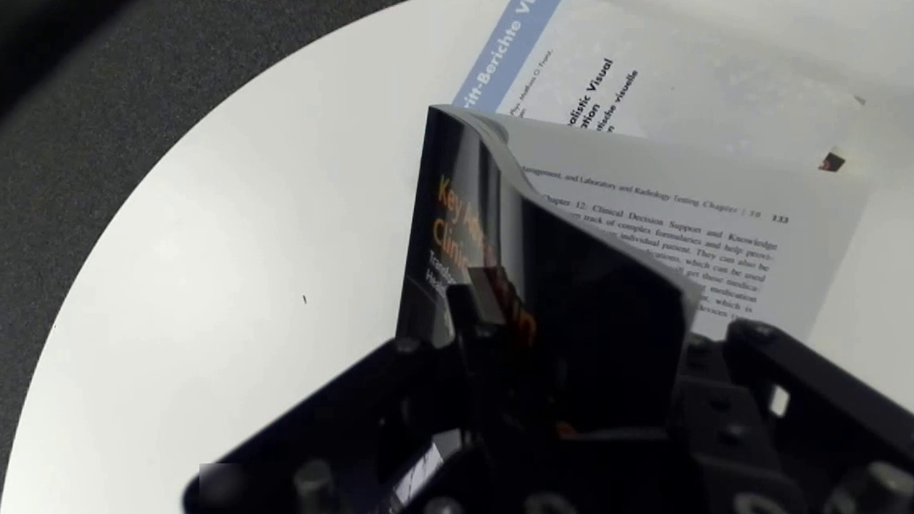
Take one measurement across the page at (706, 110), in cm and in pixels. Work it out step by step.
Physical size: about 21.0 cm
Edges: (488, 38), (829, 152)
Size in pixels = sqrt((829 - 488)^2 + (152 - 38)^2) = 360 px
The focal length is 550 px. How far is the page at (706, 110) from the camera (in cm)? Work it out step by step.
Distance from the camera = focal length * physical size / size in pixels = 550 * 21.0 / 360 = 32.1 cm
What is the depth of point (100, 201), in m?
1.896
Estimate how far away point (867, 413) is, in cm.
9.6
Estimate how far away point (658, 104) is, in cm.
33.1
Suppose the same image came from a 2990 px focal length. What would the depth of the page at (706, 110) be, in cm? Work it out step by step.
Distance from the camera = focal length * physical size / size in pixels = 2990 * 21.0 / 360 = 174.4 cm
